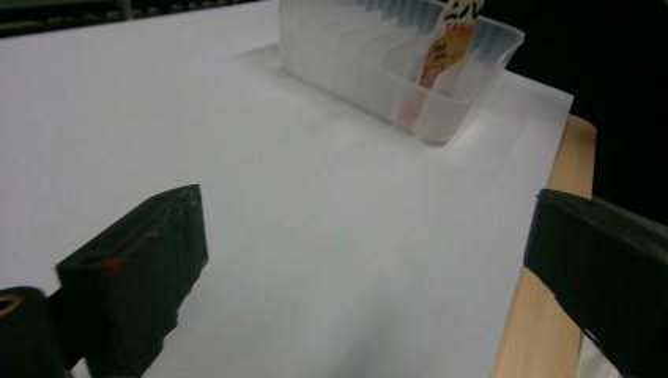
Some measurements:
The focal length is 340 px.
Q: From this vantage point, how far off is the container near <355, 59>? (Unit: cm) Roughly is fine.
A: Maybe 32 centimeters.
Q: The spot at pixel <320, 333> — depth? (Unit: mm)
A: 175 millimeters, roughly.
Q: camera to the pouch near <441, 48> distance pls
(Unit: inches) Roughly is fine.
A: Around 13 inches.
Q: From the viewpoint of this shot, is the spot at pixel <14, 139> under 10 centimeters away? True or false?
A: false
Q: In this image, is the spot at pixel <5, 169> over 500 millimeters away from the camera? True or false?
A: false
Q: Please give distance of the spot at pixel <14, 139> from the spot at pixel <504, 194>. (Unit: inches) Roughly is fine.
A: approx 15 inches
